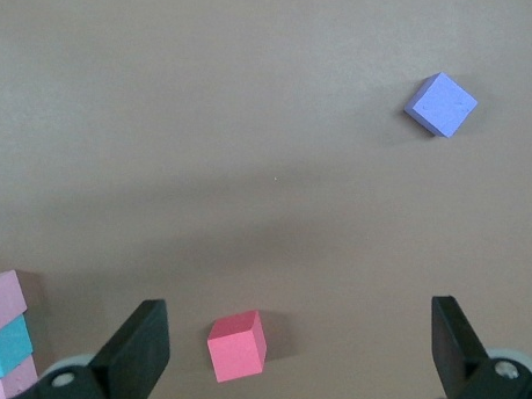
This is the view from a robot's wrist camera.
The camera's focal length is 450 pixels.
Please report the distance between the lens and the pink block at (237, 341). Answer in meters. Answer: Measured from the camera, the pink block at (237, 341) is 0.573 meters away.
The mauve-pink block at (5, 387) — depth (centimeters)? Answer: Looking through the camera, the mauve-pink block at (5, 387) is about 56.6 centimeters away.
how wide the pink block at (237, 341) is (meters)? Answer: The pink block at (237, 341) is approximately 0.073 meters in width.
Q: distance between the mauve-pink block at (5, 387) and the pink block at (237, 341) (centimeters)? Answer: The distance of the mauve-pink block at (5, 387) from the pink block at (237, 341) is about 29.8 centimeters.
